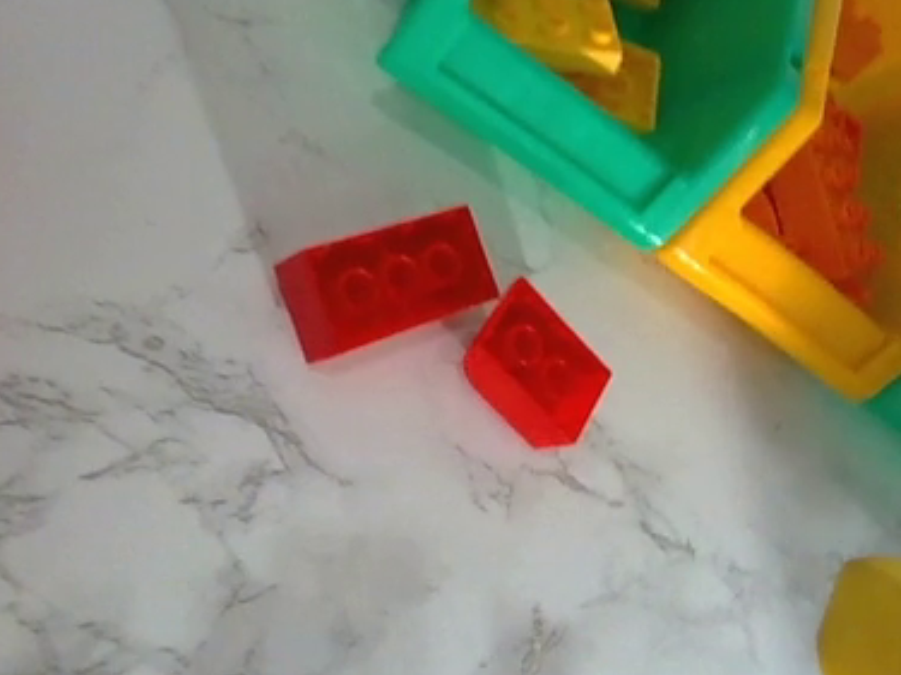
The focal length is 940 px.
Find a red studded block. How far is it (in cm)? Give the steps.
Pixel: (373, 287)
Edges: (369, 233), (403, 330)
Size in pixels = sqrt((403 - 369)^2 + (330 - 233)^2) = 103 px
Real size ≈ 3.1 cm
Depth = focal length * real size / size in pixels = 940 * 3.1 / 103 = 28.3 cm
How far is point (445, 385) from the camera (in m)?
0.31
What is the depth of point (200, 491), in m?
0.26
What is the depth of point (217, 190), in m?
0.28
